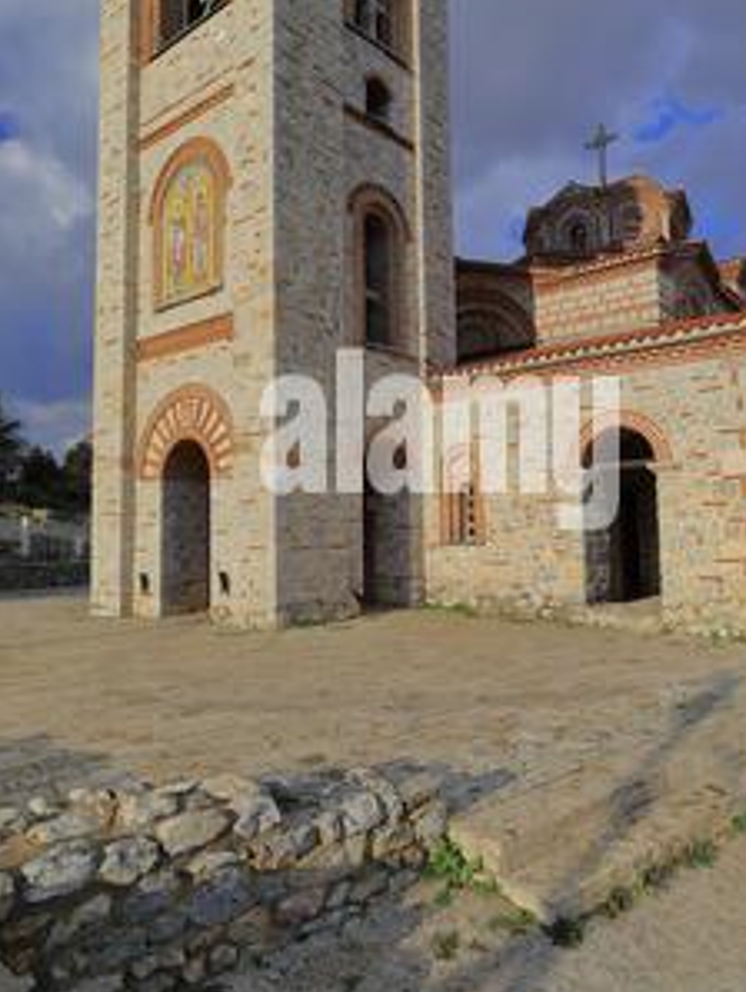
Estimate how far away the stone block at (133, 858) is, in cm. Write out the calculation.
Edge pixels: (100, 861), (159, 861)
True size ≈ 22.8 cm
Apparent size = 159 - 100 = 59 px
Focal length ≈ 760 px
Depth = focal length · true size / apparent size = 760 · 22.8 / 59 = 293.7 cm
